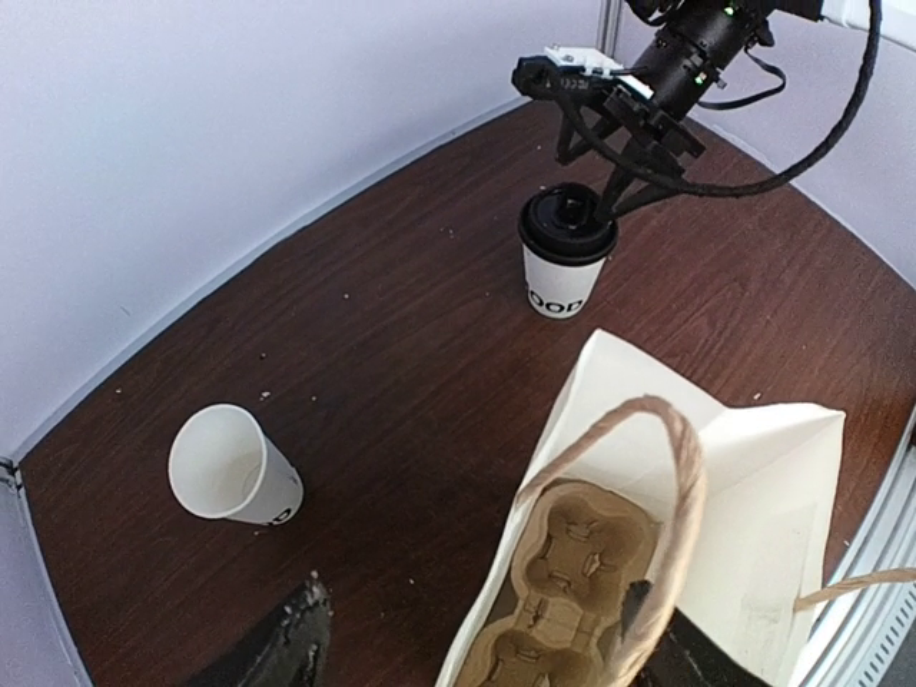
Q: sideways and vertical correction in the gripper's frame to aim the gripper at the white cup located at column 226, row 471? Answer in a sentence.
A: The alignment correction needed for the white cup located at column 226, row 471 in the tool frame is 21.4cm left and 15.6cm down.
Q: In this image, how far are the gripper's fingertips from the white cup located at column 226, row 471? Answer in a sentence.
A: Right now, the white cup located at column 226, row 471 is 35.3cm from the gripper tips.
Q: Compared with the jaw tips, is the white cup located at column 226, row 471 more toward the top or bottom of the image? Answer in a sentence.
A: The white cup located at column 226, row 471 is nearer the top of the image than the jaw tips.
